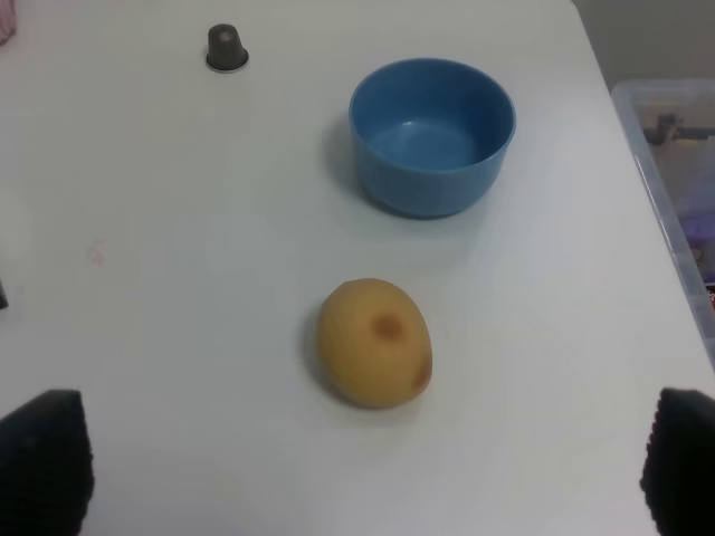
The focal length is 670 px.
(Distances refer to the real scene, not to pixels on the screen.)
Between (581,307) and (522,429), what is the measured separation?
95mm

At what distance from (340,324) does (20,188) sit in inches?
10.76

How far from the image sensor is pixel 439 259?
44.6cm

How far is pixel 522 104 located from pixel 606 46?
0.879 ft

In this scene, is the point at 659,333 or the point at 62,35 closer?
the point at 659,333

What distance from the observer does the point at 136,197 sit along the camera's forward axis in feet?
1.567

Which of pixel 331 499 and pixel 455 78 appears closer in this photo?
pixel 331 499

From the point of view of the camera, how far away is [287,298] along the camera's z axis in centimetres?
42.7

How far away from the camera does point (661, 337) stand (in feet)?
1.351

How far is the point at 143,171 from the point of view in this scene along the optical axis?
493 mm

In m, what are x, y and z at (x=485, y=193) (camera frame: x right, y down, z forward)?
(0.092, -0.056, 0.481)

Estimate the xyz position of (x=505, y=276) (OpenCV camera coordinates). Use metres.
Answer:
(0.097, 0.003, 0.438)

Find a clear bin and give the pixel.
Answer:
(682, 168)

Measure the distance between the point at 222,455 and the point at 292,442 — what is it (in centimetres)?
3.8

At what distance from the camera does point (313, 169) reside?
49.5 cm

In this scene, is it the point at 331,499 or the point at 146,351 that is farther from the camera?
the point at 146,351

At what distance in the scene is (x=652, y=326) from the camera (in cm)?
41.7

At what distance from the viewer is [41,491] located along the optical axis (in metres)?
0.099
